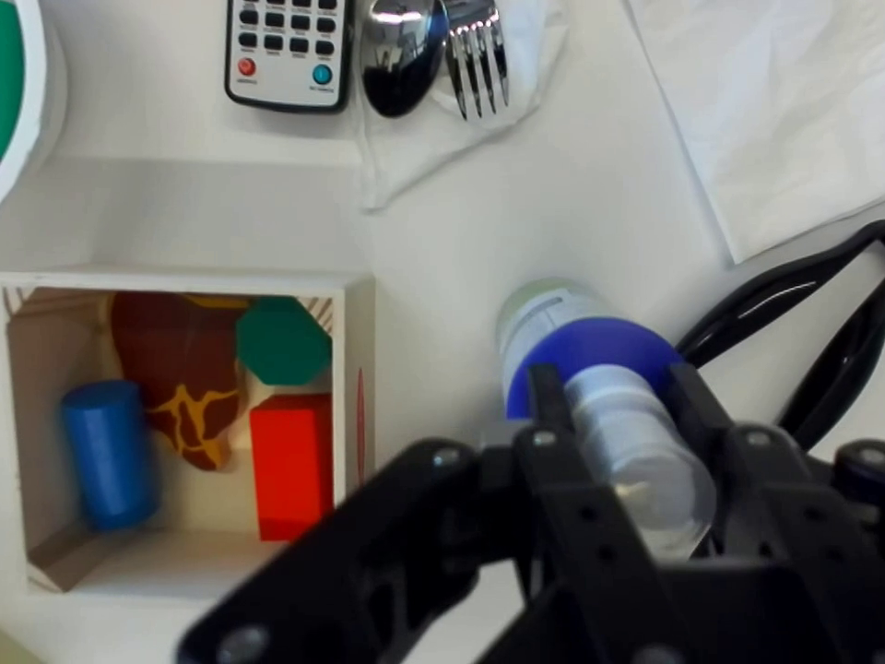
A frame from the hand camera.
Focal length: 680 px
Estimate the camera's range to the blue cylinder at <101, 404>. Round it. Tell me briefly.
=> The blue cylinder at <101, 404> appears at a camera distance of 29 cm.
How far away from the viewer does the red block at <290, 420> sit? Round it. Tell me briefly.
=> Measured from the camera, the red block at <290, 420> is 29 cm away.
